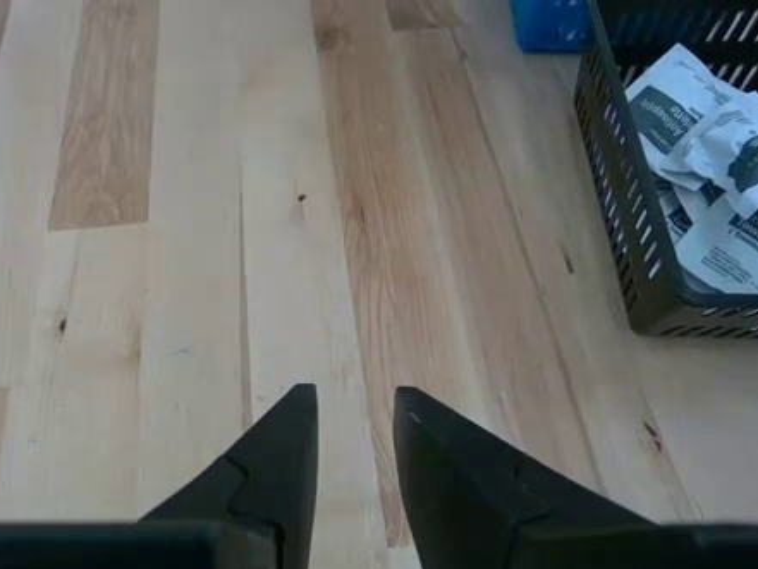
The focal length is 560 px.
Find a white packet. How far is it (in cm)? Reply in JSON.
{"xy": [674, 93], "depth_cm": 23.6}
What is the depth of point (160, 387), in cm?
21.4
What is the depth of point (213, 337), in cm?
22.2
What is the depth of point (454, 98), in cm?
27.9
